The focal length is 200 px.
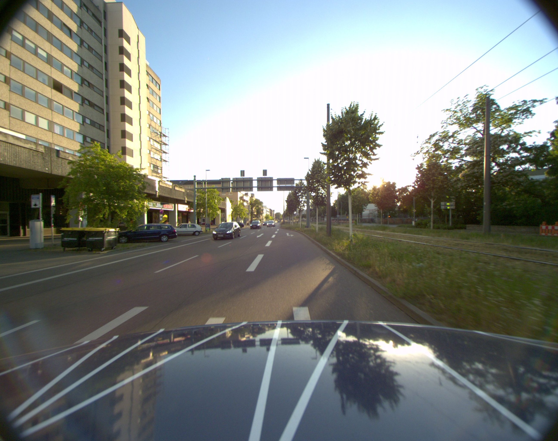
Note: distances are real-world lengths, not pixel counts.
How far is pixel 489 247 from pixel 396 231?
1058 centimetres

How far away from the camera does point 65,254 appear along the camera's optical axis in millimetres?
10598

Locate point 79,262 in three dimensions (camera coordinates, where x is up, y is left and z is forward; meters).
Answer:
(-1.86, 9.47, 9.26)

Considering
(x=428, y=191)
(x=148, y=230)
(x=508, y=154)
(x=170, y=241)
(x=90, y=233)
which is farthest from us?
(x=508, y=154)

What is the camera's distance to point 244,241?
15640 millimetres

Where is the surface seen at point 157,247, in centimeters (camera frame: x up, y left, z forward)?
(-179, 880, 1404)

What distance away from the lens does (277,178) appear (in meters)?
26.1

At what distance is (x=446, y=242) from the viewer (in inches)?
465

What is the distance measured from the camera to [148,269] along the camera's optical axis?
7.27m

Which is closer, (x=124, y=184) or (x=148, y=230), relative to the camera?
(x=124, y=184)

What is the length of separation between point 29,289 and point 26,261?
591 cm

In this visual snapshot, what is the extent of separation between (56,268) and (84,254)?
9.26 ft

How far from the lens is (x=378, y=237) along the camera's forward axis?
50.9 ft

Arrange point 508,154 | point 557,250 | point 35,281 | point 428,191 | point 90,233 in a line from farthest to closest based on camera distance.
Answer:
point 508,154 > point 428,191 > point 90,233 > point 557,250 > point 35,281

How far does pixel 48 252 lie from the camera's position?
11.1 metres

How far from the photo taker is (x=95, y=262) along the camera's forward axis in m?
9.22

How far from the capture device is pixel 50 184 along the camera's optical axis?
1704cm

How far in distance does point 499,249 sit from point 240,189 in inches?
940

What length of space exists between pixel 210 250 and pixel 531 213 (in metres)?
33.4

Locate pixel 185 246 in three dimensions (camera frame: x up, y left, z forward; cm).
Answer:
(-172, 684, 1420)

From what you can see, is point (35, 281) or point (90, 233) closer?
point (35, 281)

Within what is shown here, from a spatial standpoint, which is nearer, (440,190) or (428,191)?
(440,190)

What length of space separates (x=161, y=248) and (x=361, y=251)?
12609mm
